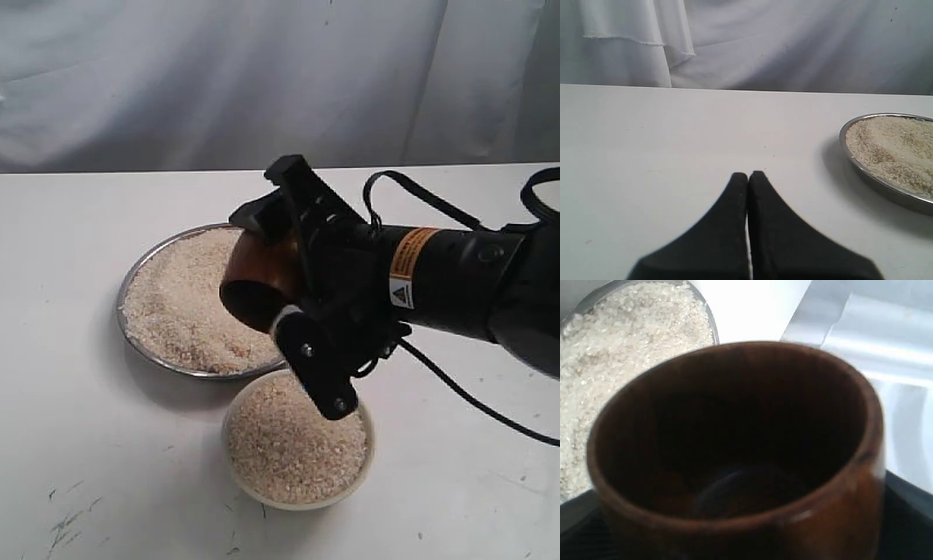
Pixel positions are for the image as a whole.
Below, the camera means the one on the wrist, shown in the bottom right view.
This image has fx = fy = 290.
Estimate the camera's range to the spot at (712, 367). Round it.
4 inches
Estimate the camera's range to the spot at (610, 419).
(1) 3 inches (2) 5 inches
(1) 3 inches
Estimate the camera's range to the spot at (831, 332).
(1) 34 inches (2) 17 inches
(1) 34 inches
Estimate the camera's range to the spot at (812, 312).
(1) 17 inches (2) 35 inches (3) 9 inches
(2) 35 inches
Estimate the camera's range to the spot at (877, 310).
(1) 33 inches (2) 21 inches
(1) 33 inches
